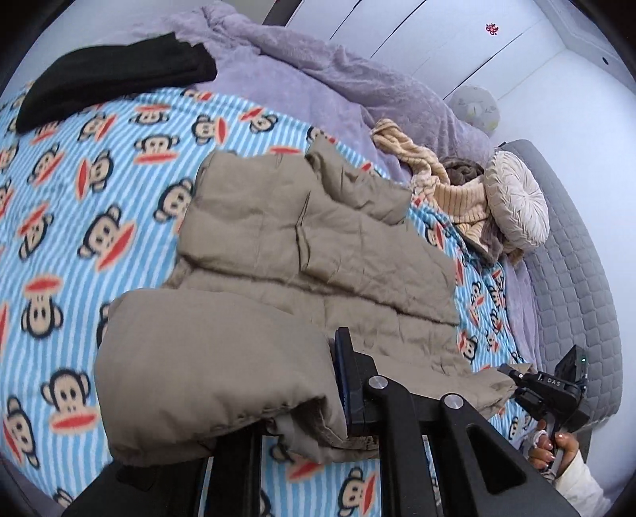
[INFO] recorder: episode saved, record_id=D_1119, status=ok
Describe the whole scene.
A tan padded jacket is spread out on a bed with a blue striped cover printed with cartoon monkeys, and black gripper jaws are at the near edge. A second handheld gripper is held by a person on the right. Folded black fabric, a purple plush cover, knitted clothing and a round cream cushion lie around the bed, with a grey quilted headboard and white cabinets behind.
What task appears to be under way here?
Folding a padded jacket
Depth of the cream-and-yellow knitted garment at (449, 187) from the viewer?
The depth is 25 inches.
What distance is the tan quilted jacket at (318, 255) from the camera at?
Around 12 inches.
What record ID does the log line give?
The record ID is D_1119.
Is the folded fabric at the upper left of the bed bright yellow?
No, the folded fabric there is black.
